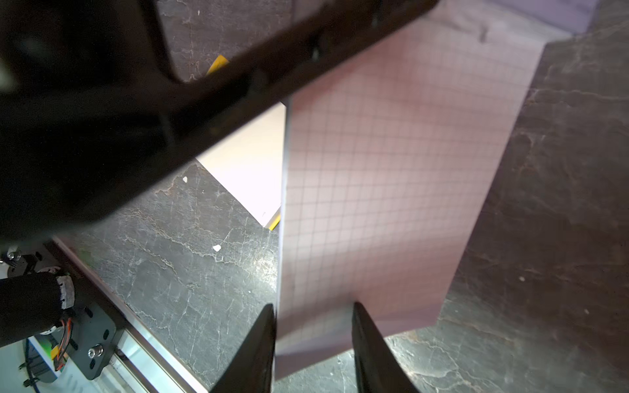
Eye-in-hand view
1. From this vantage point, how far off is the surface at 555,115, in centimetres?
approx. 15.9 centimetres
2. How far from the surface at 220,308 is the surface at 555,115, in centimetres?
approx. 31.5 centimetres
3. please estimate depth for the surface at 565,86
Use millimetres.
approx. 159 millimetres
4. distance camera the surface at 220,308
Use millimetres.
approx. 217 millimetres
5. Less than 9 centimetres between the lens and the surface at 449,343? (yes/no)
no
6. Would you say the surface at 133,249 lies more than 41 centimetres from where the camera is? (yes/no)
no
